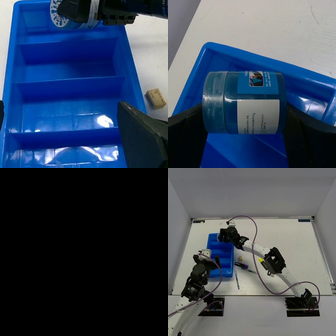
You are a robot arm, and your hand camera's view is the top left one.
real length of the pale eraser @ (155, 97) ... 3.6 centimeters
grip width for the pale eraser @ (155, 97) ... 2.5 centimeters
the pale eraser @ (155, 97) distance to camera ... 36.3 centimeters
